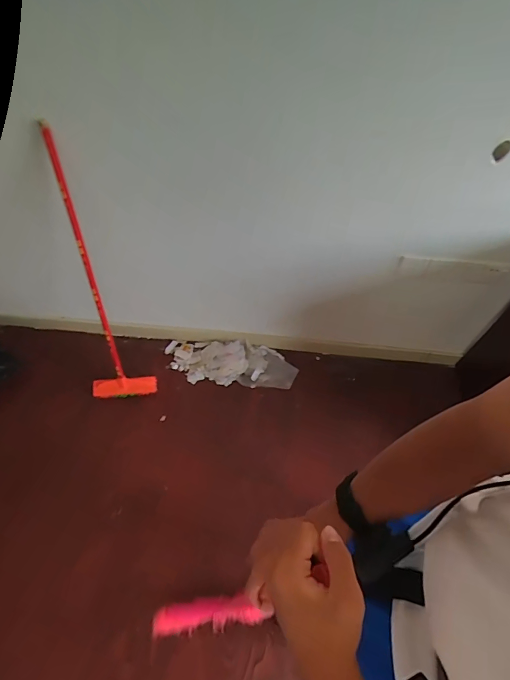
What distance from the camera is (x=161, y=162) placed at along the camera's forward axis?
1.019 metres

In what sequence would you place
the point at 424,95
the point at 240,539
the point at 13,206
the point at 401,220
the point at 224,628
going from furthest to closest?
the point at 240,539
the point at 13,206
the point at 224,628
the point at 401,220
the point at 424,95

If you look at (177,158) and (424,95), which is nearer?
(424,95)

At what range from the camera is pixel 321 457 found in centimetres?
156.8

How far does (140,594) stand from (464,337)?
1.449 m

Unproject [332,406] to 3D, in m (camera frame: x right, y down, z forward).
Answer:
(0.319, 0.275, 1.599)

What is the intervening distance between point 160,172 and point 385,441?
1294 mm

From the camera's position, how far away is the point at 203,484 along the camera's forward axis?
145.6 centimetres

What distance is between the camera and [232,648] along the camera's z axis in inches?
43.60

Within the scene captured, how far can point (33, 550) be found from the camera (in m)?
1.295

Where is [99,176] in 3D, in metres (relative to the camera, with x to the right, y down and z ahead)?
(-0.463, -0.485, 1.150)

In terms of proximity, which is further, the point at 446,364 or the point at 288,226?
the point at 446,364

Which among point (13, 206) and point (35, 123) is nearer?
point (35, 123)

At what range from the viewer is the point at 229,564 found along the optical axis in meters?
1.352

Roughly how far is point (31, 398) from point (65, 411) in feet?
0.498

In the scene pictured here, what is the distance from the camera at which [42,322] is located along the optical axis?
1.698m

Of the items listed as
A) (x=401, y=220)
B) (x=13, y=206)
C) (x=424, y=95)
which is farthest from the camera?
(x=13, y=206)

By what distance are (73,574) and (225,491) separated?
0.556m

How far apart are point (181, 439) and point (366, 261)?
0.940 m

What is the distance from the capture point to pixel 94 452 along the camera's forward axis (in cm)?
143.0

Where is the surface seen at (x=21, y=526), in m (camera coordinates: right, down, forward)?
(-0.807, 0.645, 1.337)

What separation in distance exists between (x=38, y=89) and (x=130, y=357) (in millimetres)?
951

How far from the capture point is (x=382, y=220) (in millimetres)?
990
